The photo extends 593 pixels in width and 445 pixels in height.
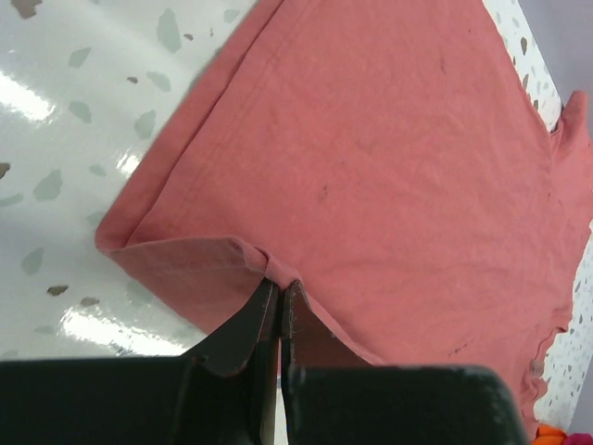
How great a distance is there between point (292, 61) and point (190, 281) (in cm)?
16.0

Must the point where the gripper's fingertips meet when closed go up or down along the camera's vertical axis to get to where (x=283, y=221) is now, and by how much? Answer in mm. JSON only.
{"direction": "up", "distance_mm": 28}

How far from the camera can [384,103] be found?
297mm

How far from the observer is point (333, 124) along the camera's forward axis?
27.1cm

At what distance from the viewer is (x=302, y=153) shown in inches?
10.13

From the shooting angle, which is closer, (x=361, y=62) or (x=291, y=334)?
(x=291, y=334)

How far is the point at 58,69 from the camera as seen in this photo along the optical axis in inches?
6.80

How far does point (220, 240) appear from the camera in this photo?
0.551ft

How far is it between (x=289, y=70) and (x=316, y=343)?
0.687ft

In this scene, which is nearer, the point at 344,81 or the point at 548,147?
the point at 344,81

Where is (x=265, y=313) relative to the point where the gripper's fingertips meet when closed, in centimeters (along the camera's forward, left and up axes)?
(-4.6, 0.2, -0.1)

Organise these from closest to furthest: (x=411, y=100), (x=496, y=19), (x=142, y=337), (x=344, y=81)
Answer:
1. (x=142, y=337)
2. (x=344, y=81)
3. (x=411, y=100)
4. (x=496, y=19)

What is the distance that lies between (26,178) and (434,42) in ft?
1.076

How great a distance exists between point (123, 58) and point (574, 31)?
0.518 metres

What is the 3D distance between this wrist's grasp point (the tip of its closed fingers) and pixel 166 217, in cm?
9.7

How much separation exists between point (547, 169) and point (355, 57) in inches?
14.36

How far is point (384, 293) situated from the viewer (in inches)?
12.83

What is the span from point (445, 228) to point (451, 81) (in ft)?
0.472

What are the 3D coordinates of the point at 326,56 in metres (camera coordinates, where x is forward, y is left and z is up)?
(0.260, -0.017, 0.122)

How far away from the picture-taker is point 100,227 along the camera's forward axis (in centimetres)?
19.0

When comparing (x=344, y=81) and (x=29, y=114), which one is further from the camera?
(x=344, y=81)

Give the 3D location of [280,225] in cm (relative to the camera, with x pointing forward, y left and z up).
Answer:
(25.4, 1.6, 0.0)

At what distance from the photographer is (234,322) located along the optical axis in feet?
0.315

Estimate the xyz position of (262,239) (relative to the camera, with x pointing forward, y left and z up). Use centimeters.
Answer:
(24.7, 2.7, -1.0)

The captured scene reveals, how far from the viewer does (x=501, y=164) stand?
41.6 centimetres

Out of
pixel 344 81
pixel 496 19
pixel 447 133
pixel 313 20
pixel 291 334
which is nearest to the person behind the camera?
pixel 291 334

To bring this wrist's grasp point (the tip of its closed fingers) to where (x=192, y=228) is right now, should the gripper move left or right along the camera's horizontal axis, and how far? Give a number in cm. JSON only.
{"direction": "left", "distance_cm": 5.8}
